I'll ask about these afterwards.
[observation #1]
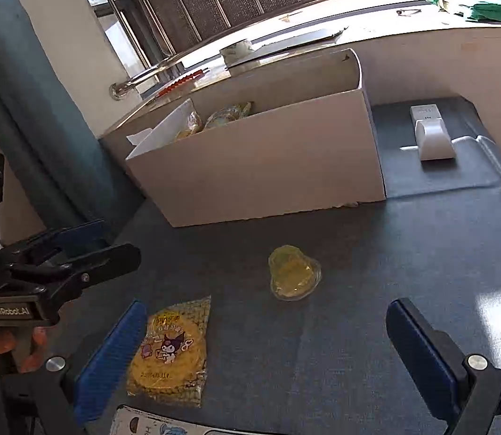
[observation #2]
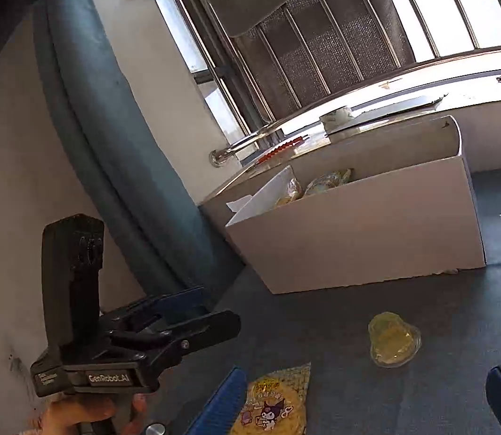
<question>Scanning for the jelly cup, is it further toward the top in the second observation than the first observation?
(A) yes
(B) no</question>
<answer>B</answer>
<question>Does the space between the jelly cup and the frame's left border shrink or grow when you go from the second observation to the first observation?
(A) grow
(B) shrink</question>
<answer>B</answer>
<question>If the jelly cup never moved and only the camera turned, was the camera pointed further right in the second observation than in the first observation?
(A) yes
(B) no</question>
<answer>B</answer>
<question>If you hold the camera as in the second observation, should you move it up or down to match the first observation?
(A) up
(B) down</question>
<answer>B</answer>
